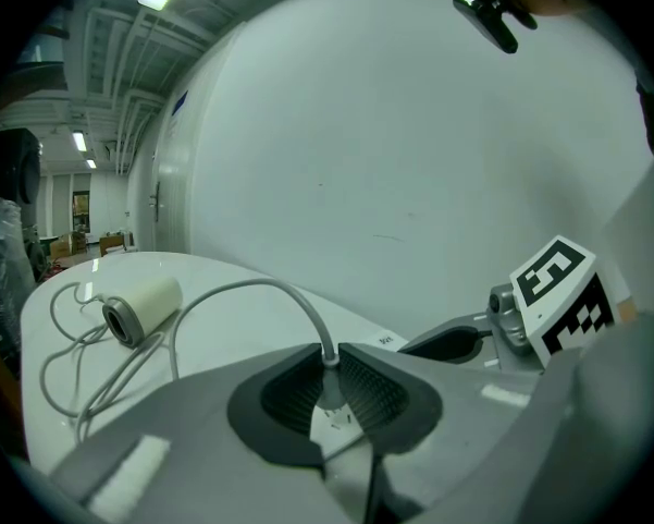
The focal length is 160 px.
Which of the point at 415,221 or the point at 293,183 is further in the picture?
the point at 293,183

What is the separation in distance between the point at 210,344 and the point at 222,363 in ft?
0.127

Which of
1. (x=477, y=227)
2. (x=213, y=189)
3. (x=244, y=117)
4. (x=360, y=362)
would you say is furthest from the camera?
(x=213, y=189)

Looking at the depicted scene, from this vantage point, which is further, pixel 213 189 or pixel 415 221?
pixel 213 189

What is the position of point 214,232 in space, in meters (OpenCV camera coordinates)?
(-0.415, -0.109, 0.539)

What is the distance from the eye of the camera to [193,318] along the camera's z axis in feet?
0.716

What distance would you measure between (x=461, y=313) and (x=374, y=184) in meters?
0.302

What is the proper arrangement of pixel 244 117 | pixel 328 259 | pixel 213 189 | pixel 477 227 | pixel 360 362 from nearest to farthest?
1. pixel 360 362
2. pixel 477 227
3. pixel 328 259
4. pixel 244 117
5. pixel 213 189

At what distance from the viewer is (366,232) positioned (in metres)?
0.317

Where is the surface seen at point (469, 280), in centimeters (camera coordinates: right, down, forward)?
(26.2, 3.4, 24.7)

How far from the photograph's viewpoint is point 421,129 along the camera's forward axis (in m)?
0.235

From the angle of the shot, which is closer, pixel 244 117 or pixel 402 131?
pixel 402 131

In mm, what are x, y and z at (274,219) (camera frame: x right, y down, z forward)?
(-135, -109, 407)

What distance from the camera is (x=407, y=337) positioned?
31.0 centimetres

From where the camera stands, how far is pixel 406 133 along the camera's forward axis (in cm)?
24.9

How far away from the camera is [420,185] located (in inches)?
10.23

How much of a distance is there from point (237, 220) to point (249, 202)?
7.8cm

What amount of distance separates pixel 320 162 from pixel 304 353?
36.4 centimetres

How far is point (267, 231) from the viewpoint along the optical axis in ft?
1.394

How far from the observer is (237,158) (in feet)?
1.432

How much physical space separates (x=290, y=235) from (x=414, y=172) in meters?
0.301

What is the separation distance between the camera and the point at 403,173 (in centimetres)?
26.9

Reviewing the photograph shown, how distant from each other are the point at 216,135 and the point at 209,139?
2.09 inches
